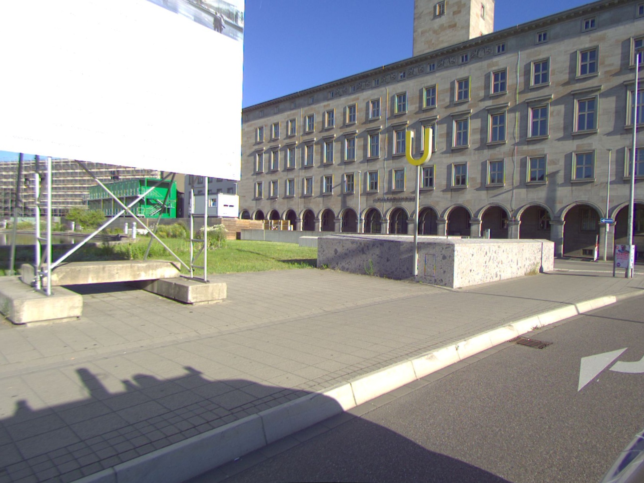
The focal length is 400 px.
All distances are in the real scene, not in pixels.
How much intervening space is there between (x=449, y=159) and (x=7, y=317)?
4004cm

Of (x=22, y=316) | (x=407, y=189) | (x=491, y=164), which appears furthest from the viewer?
(x=407, y=189)

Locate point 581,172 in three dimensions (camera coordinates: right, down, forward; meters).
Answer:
(24.98, -6.41, 38.11)

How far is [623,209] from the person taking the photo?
33.6 meters

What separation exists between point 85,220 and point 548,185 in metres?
45.3

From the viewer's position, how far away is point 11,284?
21.2 feet

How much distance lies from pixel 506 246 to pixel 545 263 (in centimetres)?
541

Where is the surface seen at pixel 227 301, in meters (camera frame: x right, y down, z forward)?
(-1.78, 1.09, 7.60)

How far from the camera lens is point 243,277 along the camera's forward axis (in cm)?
1094

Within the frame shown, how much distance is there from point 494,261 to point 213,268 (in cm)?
909

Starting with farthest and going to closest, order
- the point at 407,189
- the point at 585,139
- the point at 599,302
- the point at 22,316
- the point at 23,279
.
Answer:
1. the point at 407,189
2. the point at 585,139
3. the point at 599,302
4. the point at 23,279
5. the point at 22,316

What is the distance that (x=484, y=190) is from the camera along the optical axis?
125 ft

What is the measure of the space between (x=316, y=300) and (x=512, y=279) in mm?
8853

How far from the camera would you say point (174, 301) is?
736 cm

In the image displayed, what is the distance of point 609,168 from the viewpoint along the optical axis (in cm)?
3141

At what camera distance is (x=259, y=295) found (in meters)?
8.44

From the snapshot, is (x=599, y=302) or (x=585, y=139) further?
(x=585, y=139)

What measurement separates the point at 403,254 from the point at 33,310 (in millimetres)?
9276

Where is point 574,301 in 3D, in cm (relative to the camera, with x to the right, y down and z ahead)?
(540, 123, 848)

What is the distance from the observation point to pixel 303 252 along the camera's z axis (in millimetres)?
19628

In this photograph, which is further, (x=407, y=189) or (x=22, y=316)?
(x=407, y=189)

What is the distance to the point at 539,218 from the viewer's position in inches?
1499

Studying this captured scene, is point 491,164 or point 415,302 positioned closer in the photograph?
point 415,302
